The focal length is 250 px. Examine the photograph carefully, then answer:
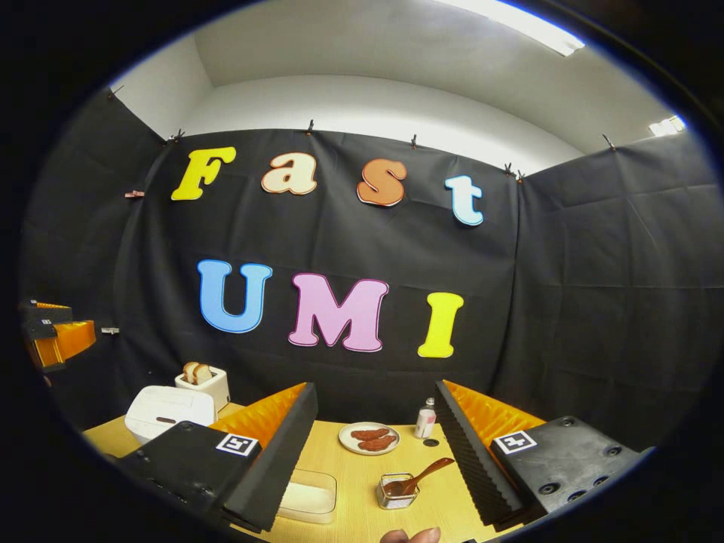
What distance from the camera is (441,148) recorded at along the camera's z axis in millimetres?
1154

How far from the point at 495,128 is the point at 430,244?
4.371 ft

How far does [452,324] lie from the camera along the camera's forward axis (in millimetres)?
919

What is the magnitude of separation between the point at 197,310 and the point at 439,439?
42.22 inches

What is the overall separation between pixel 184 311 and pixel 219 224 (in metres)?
0.435

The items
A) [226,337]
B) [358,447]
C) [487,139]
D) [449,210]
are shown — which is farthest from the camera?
[487,139]

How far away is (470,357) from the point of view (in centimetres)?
91.1

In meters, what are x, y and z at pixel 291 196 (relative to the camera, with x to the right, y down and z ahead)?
(-0.292, -0.349, 0.920)

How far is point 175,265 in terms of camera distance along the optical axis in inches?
30.78

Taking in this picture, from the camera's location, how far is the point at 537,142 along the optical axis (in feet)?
4.295

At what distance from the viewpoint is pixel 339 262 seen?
906mm

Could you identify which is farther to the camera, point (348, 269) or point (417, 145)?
point (417, 145)

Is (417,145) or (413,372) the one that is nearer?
(413,372)

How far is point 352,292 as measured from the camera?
895 mm

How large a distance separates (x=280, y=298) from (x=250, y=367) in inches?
14.09

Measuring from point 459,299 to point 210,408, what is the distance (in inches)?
38.60

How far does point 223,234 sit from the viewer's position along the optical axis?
2.850 ft

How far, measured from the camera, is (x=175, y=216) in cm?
78.0

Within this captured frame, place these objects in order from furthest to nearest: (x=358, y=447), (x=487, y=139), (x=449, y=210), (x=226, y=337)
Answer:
(x=487, y=139)
(x=449, y=210)
(x=226, y=337)
(x=358, y=447)

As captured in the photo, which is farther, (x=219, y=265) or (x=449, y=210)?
(x=449, y=210)

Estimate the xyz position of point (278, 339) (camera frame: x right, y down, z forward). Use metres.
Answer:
(-0.323, 0.294, 0.856)

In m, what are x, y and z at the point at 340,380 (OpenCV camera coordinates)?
(-0.089, 0.482, 0.855)

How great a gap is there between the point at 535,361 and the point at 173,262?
1.574 meters
